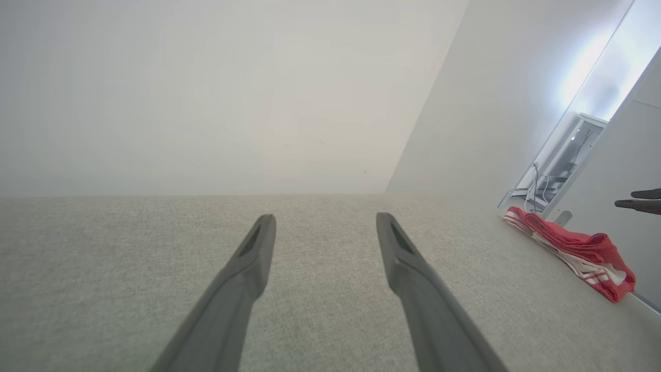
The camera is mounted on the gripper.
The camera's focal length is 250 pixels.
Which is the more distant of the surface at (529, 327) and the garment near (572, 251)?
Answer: the garment near (572, 251)
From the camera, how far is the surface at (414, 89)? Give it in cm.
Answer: 57.1cm
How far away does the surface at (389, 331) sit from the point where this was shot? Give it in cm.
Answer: 17.6cm
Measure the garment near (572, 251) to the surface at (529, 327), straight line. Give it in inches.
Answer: 9.3in
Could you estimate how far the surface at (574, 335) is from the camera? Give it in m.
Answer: 0.227m
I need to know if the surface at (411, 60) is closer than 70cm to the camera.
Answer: yes
